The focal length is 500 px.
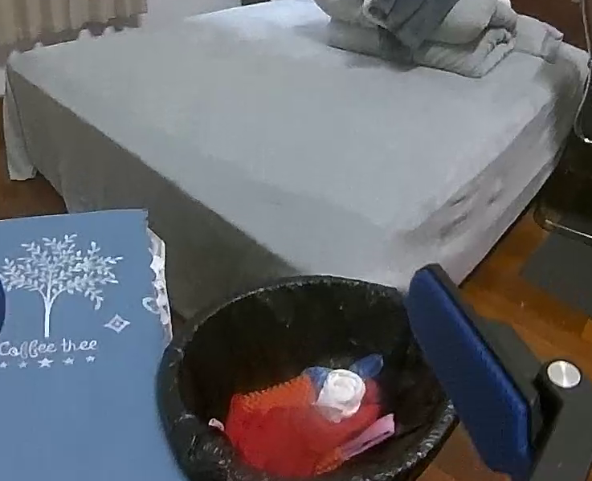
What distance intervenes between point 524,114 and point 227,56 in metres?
1.06

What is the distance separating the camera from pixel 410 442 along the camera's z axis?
1.609 ft

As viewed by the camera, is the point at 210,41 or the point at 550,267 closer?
the point at 550,267

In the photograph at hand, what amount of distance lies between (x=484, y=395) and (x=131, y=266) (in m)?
0.67

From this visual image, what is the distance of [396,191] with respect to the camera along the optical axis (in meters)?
0.97

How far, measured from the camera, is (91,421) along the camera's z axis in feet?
1.60

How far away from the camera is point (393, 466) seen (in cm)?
43.7

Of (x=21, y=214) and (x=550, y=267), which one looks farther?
(x=21, y=214)

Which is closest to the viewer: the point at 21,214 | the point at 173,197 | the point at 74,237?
the point at 74,237

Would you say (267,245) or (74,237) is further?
(267,245)

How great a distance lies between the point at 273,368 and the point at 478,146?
800mm

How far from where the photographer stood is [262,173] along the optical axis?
39.63 inches

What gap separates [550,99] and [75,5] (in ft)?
7.34

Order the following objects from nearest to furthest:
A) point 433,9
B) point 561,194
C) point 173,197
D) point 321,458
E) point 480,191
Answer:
point 321,458, point 173,197, point 480,191, point 433,9, point 561,194

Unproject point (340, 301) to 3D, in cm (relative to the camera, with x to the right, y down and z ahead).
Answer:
(6.2, 8.5, 68.0)

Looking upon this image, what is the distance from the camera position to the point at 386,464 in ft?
1.44

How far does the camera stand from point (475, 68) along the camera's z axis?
5.068ft

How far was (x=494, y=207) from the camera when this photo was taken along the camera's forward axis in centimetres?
127.4

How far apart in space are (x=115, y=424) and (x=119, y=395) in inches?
1.61

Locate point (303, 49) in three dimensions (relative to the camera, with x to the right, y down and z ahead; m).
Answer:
(0.042, -0.738, 1.823)

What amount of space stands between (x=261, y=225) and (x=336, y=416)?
42.8 centimetres

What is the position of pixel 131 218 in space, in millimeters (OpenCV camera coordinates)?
(-273, -32, 793)

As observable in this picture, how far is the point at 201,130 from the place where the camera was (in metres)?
1.17
